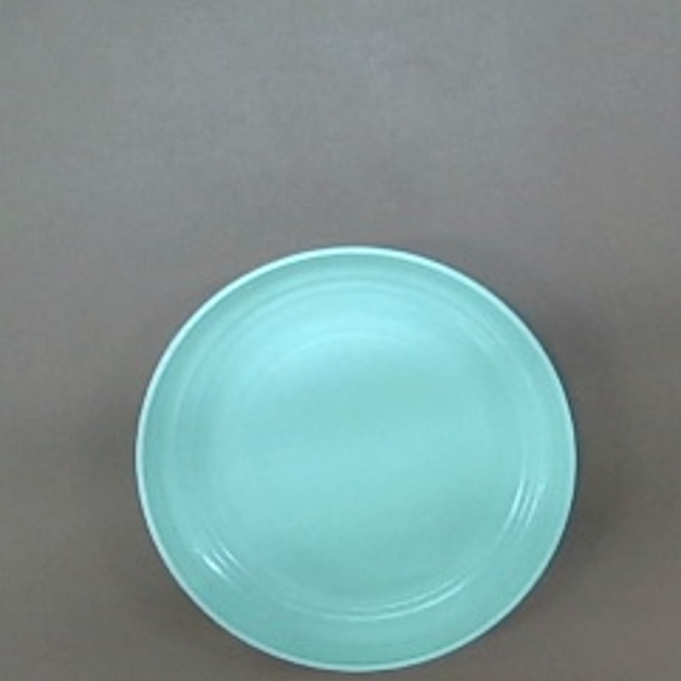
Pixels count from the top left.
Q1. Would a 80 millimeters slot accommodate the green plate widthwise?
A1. No

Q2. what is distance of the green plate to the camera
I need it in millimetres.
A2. The camera is 514 millimeters from the green plate.

